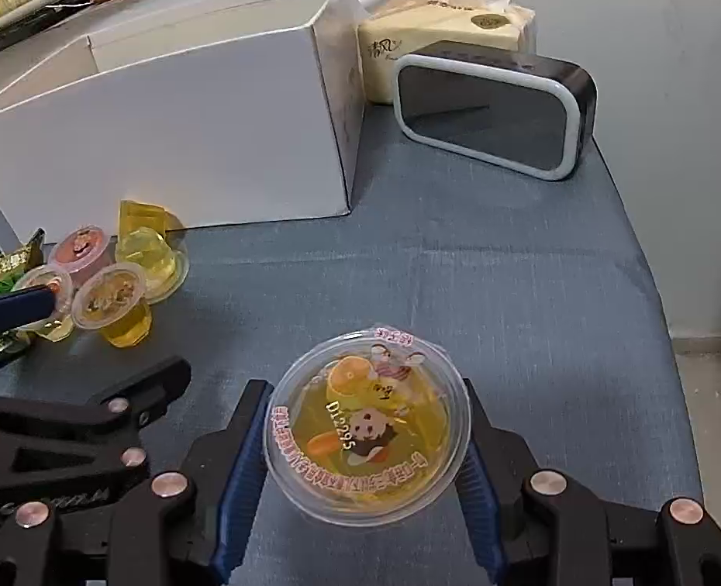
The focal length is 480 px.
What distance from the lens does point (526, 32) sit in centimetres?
31.5

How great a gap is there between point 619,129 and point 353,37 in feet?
1.34

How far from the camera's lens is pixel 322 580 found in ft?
0.49

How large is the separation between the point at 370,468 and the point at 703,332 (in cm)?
97.9

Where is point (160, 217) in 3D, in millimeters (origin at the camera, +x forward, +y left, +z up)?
(286, 129, 48)

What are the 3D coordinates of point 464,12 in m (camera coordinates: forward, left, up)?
(0.325, -0.084, 0.222)

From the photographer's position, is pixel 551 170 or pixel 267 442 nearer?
pixel 267 442

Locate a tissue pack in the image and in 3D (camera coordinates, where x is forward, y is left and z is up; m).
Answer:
(445,34), at (0.318, -0.065, 0.194)

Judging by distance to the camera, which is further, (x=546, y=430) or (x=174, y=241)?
(x=174, y=241)

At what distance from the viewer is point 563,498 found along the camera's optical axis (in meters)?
0.07

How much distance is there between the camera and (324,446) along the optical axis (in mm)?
101

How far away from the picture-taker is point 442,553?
0.15 meters

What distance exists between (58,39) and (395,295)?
683mm

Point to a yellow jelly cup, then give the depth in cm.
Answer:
(367, 427), 10.2 cm

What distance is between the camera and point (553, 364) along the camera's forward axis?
199 millimetres

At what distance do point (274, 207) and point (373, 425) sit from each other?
0.21 metres

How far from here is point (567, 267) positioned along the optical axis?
0.777 feet

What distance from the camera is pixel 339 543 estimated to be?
159 millimetres

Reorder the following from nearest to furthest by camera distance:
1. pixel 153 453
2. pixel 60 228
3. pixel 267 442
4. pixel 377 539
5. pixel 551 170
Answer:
1. pixel 267 442
2. pixel 377 539
3. pixel 153 453
4. pixel 551 170
5. pixel 60 228
